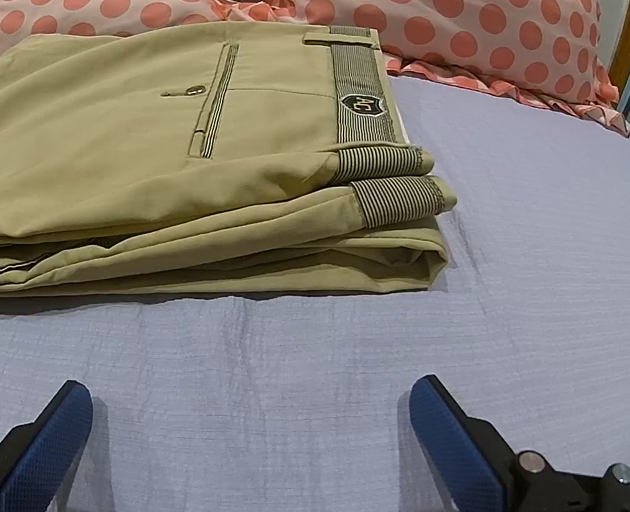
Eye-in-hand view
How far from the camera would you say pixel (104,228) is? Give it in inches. Approximately 4.6 in
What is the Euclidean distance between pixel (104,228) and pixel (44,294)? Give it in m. Approximately 0.037 m
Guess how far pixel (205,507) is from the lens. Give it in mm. Approximately 87 mm
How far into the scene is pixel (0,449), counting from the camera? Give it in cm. Approximately 5.4 cm
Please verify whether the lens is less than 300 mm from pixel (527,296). Yes
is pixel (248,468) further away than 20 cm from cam No
